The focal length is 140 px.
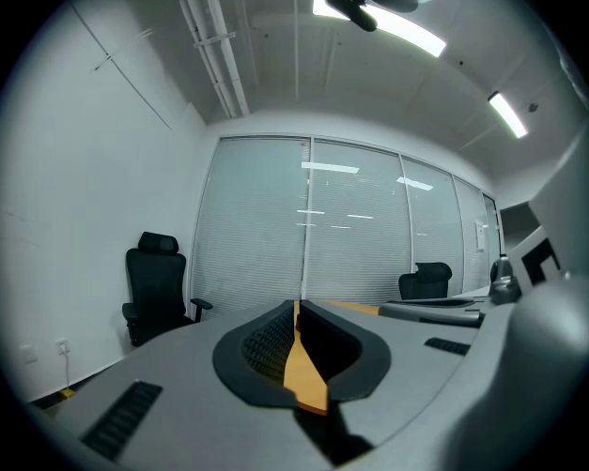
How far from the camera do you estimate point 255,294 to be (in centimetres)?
114.1

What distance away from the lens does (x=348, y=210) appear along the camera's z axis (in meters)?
1.255

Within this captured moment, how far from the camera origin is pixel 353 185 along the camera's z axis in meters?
1.292

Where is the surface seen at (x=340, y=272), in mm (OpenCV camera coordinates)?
(399, 323, 1177)

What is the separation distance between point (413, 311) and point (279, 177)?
4.518ft

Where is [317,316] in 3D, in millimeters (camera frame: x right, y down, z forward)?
(14, 52, 83)

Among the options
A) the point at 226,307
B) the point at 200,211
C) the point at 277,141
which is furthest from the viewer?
the point at 277,141

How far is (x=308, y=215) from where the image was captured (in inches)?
48.98

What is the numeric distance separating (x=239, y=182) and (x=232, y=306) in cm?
115.4

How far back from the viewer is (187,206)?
1.203 meters

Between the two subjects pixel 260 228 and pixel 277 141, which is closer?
pixel 260 228

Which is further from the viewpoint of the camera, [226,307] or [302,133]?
[302,133]

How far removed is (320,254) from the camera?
119.7 cm

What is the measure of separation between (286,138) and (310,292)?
157.0 centimetres

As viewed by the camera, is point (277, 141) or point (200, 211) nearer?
point (200, 211)

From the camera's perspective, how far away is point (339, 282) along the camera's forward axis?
45.84 inches

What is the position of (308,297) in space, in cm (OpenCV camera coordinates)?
(11.9, 53.1, 114.3)

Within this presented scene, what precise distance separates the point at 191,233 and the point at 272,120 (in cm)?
153.4

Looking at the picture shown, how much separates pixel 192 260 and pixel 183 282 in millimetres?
228

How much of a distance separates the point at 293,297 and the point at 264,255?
43.7 cm

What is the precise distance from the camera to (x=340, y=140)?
1.340m

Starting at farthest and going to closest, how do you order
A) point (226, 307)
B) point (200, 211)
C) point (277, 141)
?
1. point (277, 141)
2. point (200, 211)
3. point (226, 307)

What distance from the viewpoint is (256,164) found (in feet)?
4.295
